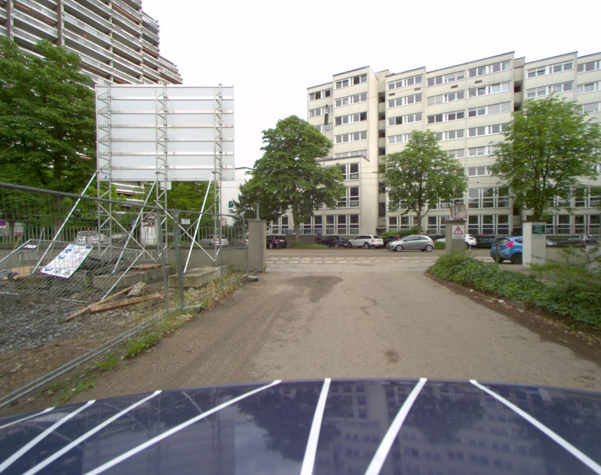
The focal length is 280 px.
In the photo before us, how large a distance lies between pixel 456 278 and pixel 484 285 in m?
1.13

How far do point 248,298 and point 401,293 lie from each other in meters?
3.96

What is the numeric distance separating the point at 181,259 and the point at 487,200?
1740 inches

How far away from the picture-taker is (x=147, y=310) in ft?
20.1

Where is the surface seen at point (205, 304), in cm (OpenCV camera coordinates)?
(-202, 146, 641)

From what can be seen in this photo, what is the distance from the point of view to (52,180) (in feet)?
52.2

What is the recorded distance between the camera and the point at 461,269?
7640 millimetres

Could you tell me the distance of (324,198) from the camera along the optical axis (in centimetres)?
2883

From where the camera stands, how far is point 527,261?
32.3 ft

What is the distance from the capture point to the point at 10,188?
120 feet

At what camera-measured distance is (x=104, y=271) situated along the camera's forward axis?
8.55m

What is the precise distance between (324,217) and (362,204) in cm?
564

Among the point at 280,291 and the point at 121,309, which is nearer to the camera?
the point at 121,309

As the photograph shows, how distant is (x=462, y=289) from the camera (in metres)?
7.00

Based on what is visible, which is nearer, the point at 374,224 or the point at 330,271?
the point at 330,271

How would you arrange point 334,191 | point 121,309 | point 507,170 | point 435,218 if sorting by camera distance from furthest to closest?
point 435,218 → point 507,170 → point 334,191 → point 121,309

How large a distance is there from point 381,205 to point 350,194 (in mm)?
10107

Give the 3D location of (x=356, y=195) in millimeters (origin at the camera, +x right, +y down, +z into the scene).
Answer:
(9371, -6859, 45471)

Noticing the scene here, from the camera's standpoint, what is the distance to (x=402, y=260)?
16.8 m

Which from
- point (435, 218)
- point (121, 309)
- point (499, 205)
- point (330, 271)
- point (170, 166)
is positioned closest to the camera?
point (121, 309)

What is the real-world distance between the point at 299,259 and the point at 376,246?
41.9ft

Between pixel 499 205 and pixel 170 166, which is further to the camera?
pixel 499 205

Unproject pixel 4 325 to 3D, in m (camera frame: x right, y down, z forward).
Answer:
(-5.23, 1.56, 5.64)
